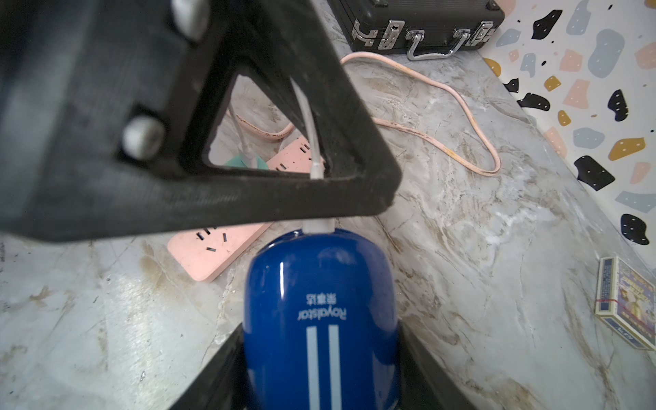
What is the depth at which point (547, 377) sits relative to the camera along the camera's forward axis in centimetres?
24.5

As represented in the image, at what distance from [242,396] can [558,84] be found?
0.60m

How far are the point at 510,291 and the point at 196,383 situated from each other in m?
0.34

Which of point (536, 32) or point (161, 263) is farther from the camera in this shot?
point (536, 32)

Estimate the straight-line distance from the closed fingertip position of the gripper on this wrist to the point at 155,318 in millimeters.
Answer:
171

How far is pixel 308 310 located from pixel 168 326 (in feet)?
0.60

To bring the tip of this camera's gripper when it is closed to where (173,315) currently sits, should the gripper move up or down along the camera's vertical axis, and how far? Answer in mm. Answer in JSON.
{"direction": "down", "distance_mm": 37}

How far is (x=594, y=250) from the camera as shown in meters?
0.33

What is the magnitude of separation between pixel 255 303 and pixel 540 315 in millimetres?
355

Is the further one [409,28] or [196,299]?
[409,28]

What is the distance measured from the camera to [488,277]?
27.4 centimetres

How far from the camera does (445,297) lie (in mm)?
252

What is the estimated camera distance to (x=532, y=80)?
42.9cm

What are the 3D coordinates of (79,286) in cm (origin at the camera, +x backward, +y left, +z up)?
(-18.6, 19.7, -6.3)

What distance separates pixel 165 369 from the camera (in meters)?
0.18

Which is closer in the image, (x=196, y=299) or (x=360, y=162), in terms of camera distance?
(x=360, y=162)

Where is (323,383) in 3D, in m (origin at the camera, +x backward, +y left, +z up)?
(-0.068, 0.000, -0.049)

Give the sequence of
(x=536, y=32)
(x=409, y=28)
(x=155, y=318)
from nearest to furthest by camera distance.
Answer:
(x=155, y=318) < (x=409, y=28) < (x=536, y=32)

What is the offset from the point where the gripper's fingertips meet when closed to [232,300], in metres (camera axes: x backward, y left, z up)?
(-0.111, 0.081, -0.031)

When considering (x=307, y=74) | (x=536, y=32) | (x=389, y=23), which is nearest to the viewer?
(x=307, y=74)

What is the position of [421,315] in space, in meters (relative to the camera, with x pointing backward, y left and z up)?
(-0.238, -0.103, -0.109)

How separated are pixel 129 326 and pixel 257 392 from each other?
0.18 m

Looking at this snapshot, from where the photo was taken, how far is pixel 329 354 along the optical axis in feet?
0.23

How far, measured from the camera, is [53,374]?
0.16 metres

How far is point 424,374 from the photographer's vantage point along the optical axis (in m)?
0.07

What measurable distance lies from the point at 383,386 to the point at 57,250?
269mm

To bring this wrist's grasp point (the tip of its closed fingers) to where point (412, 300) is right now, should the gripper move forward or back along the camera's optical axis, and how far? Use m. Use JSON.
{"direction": "forward", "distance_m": 0.147}
